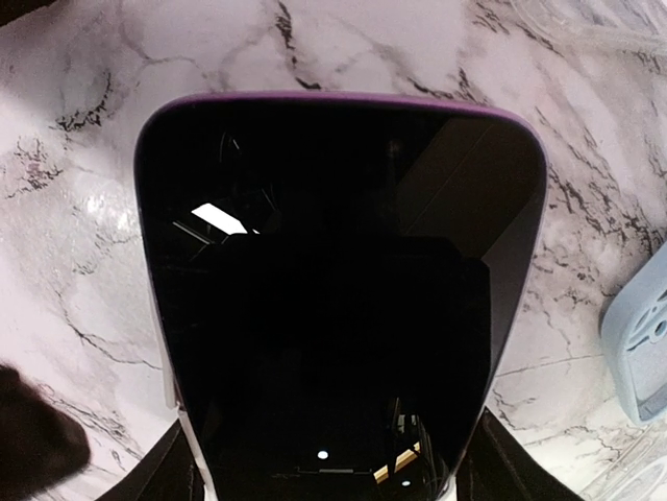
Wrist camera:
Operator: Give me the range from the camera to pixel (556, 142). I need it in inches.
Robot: 2.7
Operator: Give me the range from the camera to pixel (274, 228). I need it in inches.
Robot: 2.8
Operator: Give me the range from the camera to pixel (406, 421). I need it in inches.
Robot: 3.3
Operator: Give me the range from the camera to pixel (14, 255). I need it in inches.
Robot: 3.1
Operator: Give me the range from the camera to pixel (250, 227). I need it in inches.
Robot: 2.8
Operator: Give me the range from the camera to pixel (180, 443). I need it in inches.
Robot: 2.9
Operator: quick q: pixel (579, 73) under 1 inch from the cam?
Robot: No
